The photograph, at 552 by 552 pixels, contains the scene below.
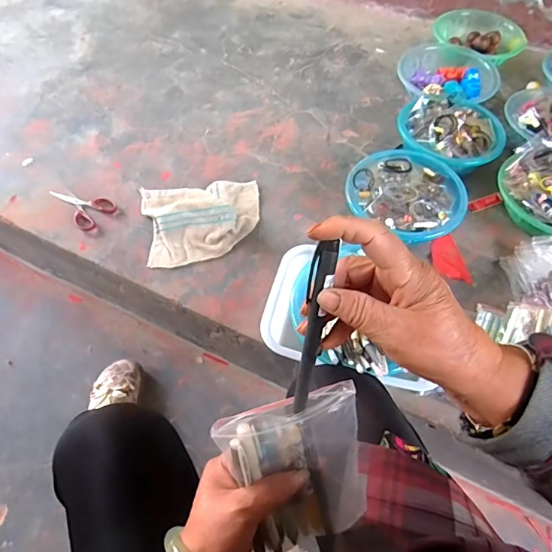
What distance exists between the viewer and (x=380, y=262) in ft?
0.87

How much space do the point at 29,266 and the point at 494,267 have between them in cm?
101.9

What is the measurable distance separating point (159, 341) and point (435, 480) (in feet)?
2.10

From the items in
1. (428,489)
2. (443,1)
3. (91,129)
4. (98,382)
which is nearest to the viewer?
(428,489)

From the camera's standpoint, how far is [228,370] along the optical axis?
88.3 centimetres

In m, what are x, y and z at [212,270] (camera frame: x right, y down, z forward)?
(-0.121, -0.010, 0.815)

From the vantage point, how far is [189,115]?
1066 mm

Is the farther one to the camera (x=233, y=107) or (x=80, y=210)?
(x=233, y=107)

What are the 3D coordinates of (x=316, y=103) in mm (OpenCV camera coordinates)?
(103, -441, 1106)

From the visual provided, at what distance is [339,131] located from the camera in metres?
1.04

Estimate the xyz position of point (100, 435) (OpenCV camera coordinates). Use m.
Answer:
(-0.165, 0.151, 0.403)

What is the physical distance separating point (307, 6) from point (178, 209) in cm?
98.4

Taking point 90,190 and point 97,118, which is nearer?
point 90,190

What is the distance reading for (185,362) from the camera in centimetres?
90.5

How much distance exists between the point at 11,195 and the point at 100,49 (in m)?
0.57

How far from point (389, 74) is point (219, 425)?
1.15 m

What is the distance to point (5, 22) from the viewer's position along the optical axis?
1310 millimetres

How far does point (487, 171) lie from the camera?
920mm

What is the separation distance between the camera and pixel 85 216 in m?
0.87

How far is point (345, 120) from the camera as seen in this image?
1.06 metres

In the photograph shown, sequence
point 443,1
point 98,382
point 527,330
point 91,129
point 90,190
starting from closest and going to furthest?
1. point 527,330
2. point 98,382
3. point 90,190
4. point 91,129
5. point 443,1

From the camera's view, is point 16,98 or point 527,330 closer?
point 527,330

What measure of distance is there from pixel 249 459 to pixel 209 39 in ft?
4.12
